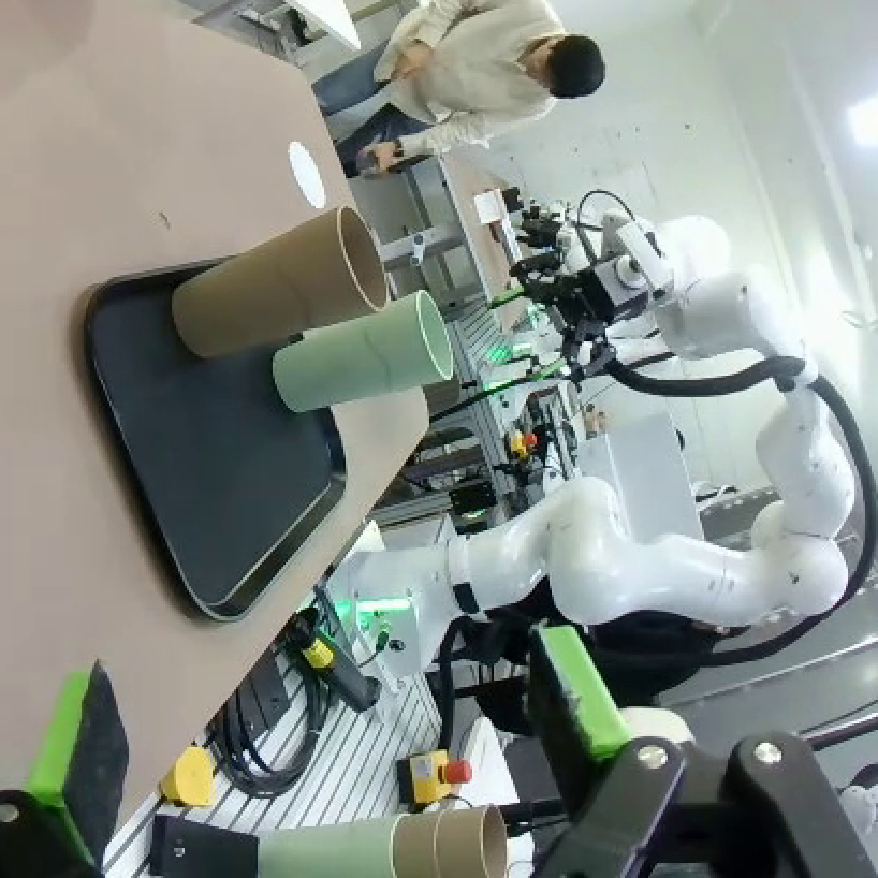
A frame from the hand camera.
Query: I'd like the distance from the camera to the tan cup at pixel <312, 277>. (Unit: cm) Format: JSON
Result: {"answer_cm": 55.2}
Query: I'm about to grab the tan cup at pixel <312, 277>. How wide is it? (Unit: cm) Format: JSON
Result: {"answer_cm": 6.9}
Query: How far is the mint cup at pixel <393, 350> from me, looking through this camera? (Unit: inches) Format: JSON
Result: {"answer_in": 26.9}
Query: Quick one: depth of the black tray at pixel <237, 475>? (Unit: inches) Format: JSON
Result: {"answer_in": 25.2}
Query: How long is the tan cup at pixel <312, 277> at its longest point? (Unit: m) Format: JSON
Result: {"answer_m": 0.169}
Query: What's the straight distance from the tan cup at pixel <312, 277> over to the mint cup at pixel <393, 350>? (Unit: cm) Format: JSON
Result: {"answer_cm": 15.5}
